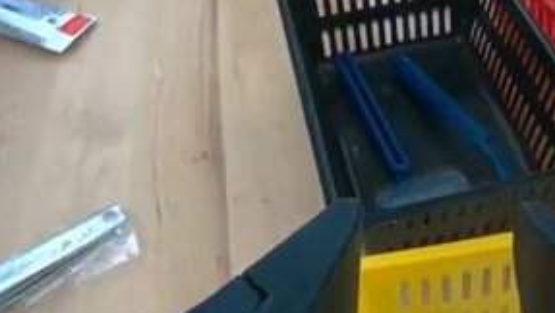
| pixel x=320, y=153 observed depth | 24 cm |
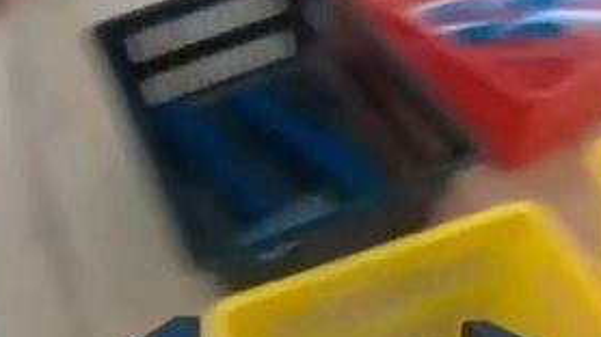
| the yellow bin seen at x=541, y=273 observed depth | 23 cm |
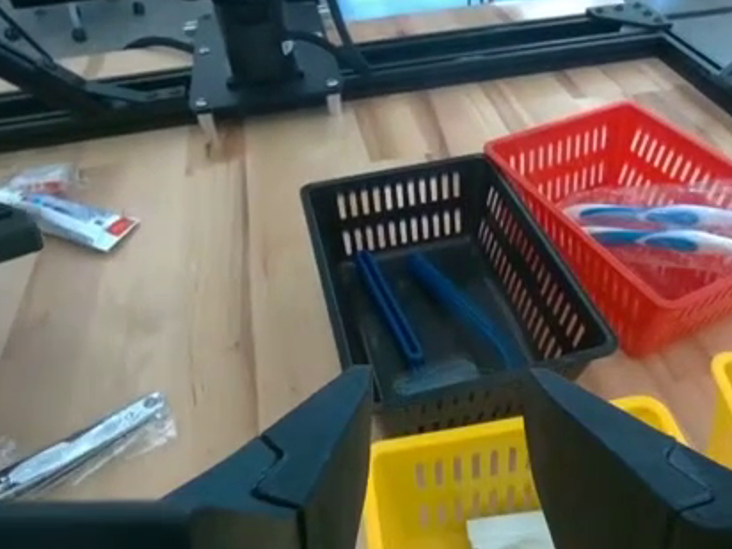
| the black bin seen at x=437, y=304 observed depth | 32 cm |
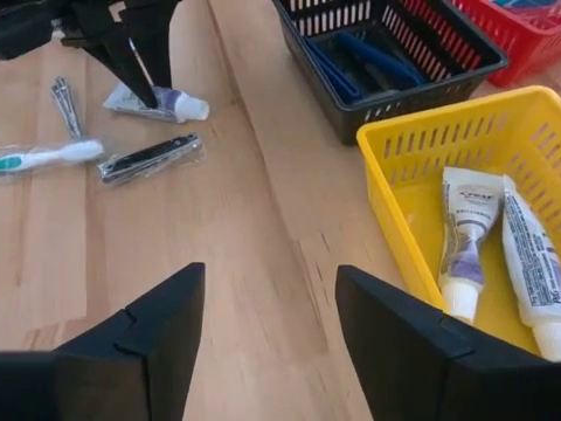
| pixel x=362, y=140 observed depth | 22 cm |
